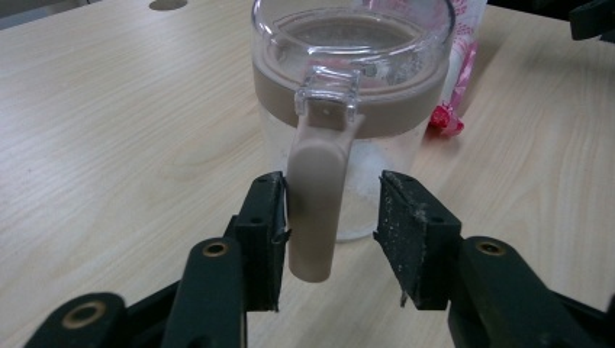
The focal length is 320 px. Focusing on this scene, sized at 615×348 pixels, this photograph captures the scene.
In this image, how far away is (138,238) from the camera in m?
0.173

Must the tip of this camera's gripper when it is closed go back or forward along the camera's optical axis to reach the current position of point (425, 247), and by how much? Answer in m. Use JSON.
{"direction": "back", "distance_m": 0.039}

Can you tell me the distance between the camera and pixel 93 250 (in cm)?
16.8

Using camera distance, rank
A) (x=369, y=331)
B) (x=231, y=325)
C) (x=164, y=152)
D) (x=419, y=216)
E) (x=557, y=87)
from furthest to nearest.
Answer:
(x=557, y=87) > (x=164, y=152) > (x=369, y=331) > (x=419, y=216) > (x=231, y=325)

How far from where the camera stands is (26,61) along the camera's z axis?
301 mm

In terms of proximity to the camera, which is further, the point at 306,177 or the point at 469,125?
the point at 469,125

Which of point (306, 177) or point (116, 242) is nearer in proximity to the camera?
point (306, 177)

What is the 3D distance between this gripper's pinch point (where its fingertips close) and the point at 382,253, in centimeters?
7.2

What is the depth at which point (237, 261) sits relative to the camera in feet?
0.212

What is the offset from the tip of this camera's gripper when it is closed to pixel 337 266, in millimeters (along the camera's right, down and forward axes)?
(6, 40, 50)

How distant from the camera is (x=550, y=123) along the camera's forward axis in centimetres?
24.7

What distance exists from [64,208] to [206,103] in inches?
4.86

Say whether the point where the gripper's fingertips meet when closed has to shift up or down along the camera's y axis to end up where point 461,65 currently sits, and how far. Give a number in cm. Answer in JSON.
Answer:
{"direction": "up", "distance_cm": 8.7}

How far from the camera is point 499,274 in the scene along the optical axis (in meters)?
0.060

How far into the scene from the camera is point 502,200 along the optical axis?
194 mm

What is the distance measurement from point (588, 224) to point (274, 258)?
0.203 metres

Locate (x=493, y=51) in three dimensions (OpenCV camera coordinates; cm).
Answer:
(19.5, -12.9, 32.7)

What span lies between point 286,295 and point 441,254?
0.321ft

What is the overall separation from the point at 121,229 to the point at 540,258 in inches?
9.09

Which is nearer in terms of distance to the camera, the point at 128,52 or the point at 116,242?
the point at 116,242

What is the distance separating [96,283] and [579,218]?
27.0cm

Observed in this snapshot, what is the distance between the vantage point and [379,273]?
6.35 inches

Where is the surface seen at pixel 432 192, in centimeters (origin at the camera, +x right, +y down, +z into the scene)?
(7.9, 1.1, 19.8)

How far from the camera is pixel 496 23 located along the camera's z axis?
37.4 cm

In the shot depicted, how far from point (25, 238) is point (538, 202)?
11.81 inches

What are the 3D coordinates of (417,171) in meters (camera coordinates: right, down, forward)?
(0.073, -0.002, 0.210)

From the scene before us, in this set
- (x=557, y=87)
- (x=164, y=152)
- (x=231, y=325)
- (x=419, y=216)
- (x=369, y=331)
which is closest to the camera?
(x=231, y=325)
